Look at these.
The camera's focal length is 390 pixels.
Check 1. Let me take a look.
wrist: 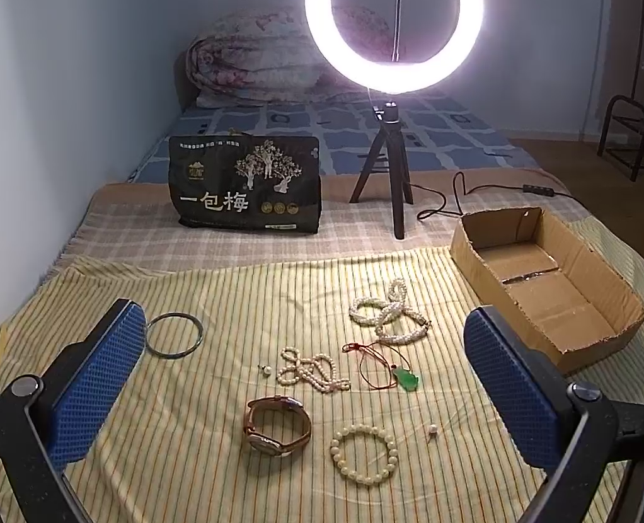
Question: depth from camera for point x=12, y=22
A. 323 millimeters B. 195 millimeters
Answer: A

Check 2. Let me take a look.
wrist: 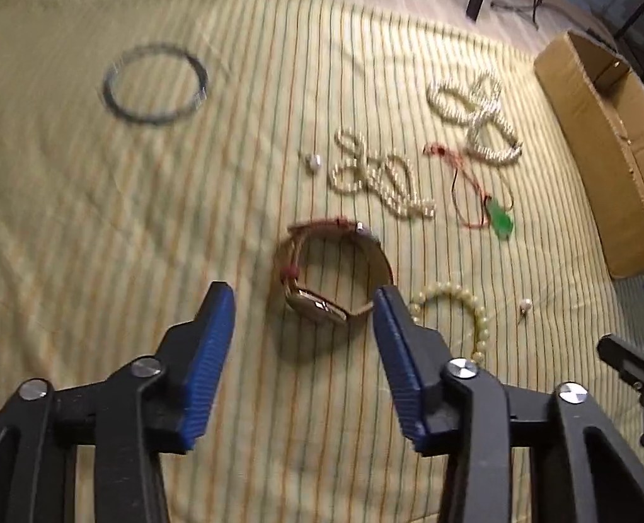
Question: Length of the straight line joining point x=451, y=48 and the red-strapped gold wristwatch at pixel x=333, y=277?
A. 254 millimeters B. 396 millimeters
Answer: A

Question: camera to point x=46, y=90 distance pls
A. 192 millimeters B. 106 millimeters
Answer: A

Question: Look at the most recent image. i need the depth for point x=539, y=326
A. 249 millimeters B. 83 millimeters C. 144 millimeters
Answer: A

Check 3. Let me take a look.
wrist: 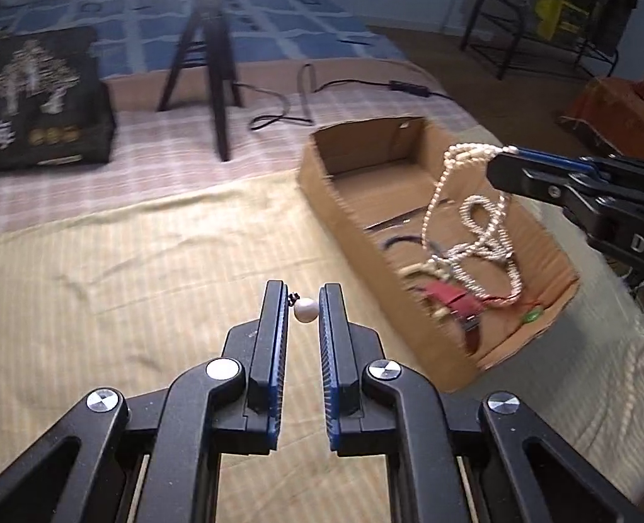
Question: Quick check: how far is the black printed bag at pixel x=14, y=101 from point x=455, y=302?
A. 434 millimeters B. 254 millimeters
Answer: A

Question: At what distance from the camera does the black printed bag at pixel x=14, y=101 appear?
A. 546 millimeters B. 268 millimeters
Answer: B

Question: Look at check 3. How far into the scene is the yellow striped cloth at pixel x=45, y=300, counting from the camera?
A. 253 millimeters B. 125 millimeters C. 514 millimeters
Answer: A

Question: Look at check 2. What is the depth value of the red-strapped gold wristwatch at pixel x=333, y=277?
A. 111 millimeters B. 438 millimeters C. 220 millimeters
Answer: C

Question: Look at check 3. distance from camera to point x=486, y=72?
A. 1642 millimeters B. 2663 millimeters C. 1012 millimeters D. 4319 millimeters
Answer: A

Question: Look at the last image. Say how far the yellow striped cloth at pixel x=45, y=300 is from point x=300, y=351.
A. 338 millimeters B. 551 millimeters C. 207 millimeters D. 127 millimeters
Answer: C

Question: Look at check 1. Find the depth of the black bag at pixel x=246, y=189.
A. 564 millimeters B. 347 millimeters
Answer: A

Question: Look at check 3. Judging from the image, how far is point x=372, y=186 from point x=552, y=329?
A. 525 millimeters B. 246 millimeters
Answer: B

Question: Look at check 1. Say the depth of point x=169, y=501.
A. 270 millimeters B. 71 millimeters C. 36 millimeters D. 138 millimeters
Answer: A

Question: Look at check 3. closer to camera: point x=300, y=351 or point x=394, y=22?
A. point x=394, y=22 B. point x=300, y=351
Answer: B

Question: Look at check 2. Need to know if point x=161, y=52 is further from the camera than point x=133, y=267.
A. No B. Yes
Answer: B

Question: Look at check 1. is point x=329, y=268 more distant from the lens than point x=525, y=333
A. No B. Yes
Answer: B

